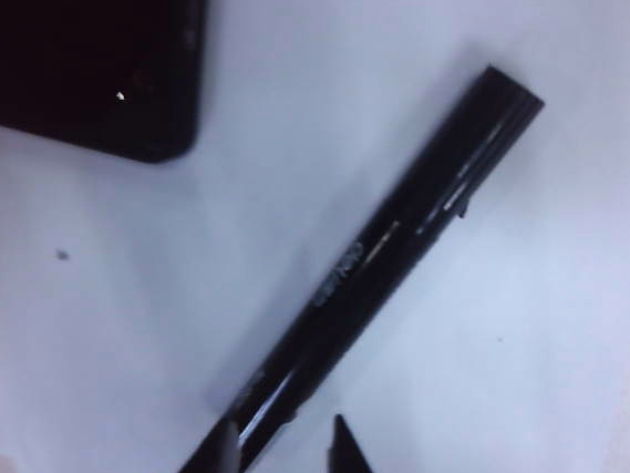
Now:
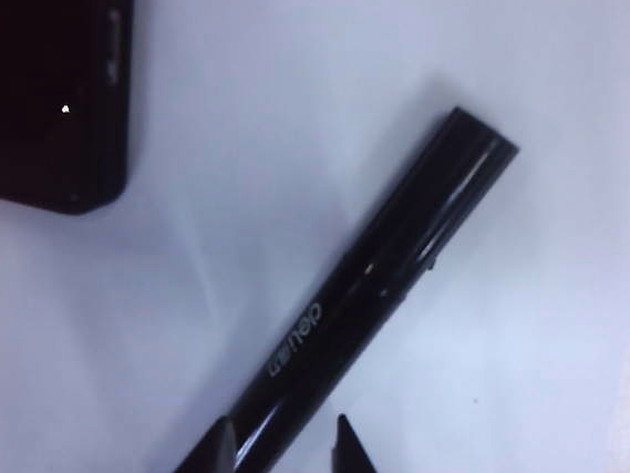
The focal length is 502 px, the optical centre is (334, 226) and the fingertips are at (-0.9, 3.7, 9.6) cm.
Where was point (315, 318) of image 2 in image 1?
[357, 255]
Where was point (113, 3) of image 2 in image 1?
out of view
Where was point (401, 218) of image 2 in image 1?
[436, 165]
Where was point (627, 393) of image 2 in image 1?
out of view
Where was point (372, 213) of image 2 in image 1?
[411, 164]
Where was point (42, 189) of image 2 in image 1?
[125, 141]
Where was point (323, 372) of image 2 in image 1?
[363, 304]
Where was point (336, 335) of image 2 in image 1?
[374, 271]
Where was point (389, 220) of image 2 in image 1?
[425, 168]
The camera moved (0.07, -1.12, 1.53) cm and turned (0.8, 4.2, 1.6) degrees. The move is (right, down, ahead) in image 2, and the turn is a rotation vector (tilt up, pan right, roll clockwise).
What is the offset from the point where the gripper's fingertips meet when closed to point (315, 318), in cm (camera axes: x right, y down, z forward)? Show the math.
Same point in image 1: (357, 255)
Lens distortion: small
Corrected for the turn = (357, 255) rotated by (-0.8, -4.2, -1.6) degrees = (321, 262)
Parallax in y = 262 - 318 = -56 px
Pixels from centre = 262 - 226 = 36 px
Depth = (focal length * move down - pixels from centre * move ahead) / parallax = (502 * (-1.12) - 36 * 1.53) / (-56) = (-562.24 - 55.08) / (-56) = -617.32 / (-56) = 11.0 cm
Right of the camera = (x - centre x) * depth / focal length = (315 - 334) * 11.0 / 502 = -0.4 cm
Down from the camera = (y - centre y) * depth / focal length = (318 - 226) * 11.0 / 502 = 2.0 cm
Offset = (right, down, depth) - fingertips = (-0.4, 2.0, 11.0) - (-0.9, 3.7, 9.6) = (0.5, -1.7, 1.4) cm
If I closed now, would that point be between the fingertips? no
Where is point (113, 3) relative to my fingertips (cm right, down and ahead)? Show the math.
Same point in image 1: out of view, so can't triangulate
Depth by eye: about 10.4 cm
Right of the camera = (x - centre x) * depth / focal length = (113 - 334) * 10.4 / 502 = -4.6 cm
Down from the camera = (y - centre y) * depth / focal length = (3 - 226) * 10.4 / 502 = -4.6 cm
Offset = (right, down, depth) - fingertips = (-4.6, -4.6, 10.4) - (-0.9, 3.7, 9.6) = (-3.7, -8.3, 0.8) cm
If I closed now, would that point be between the fingertips? no
